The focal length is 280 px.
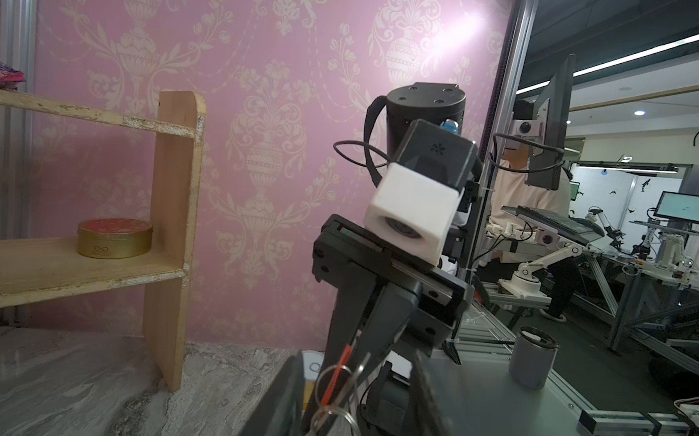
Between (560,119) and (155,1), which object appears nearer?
(560,119)

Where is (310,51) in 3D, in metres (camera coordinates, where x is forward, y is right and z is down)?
(0.617, -0.085, -0.349)

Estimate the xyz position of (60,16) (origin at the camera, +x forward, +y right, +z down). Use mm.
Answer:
(551, -564, -371)

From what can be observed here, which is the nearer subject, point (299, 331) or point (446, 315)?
point (446, 315)

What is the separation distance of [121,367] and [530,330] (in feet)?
2.95

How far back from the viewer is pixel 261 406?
7.3cm

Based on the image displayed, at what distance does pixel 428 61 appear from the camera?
651 millimetres

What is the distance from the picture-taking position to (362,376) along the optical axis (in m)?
0.14

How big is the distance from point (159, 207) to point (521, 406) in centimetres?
84.5

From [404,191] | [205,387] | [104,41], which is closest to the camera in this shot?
[404,191]

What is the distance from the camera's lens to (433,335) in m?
0.18

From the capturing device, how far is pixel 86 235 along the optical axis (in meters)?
0.45

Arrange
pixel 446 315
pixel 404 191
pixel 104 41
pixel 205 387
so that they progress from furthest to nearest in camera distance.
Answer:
1. pixel 104 41
2. pixel 205 387
3. pixel 446 315
4. pixel 404 191

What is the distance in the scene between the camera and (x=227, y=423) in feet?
1.55

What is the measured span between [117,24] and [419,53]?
639 mm

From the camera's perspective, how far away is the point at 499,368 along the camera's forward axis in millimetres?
734

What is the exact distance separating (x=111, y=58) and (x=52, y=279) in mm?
437

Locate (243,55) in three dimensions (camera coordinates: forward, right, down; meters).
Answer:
(0.603, -0.228, -0.330)

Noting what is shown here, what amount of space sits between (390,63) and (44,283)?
27.29 inches

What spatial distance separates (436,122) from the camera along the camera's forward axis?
0.19 metres

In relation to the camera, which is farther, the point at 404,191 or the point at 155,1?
the point at 155,1

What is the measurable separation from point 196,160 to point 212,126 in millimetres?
224

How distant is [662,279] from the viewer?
2026mm
